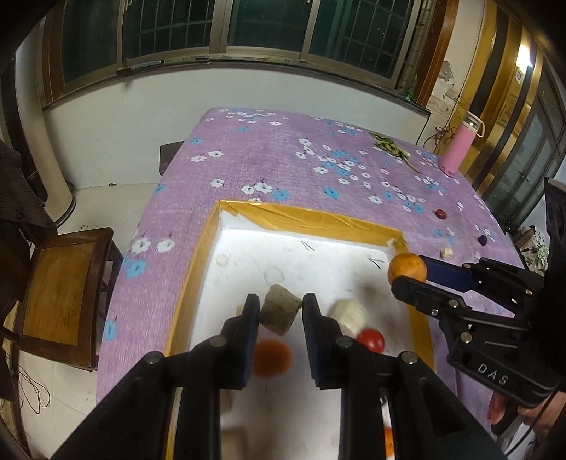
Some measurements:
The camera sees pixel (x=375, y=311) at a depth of 0.211 m.
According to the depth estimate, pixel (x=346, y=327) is 0.173 m from the camera.
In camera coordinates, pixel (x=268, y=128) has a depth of 0.418 m.
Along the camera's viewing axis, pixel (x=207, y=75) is 0.838 m out.
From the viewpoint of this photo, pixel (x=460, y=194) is 0.468 m away.
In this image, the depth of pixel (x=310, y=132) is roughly 0.444 m.
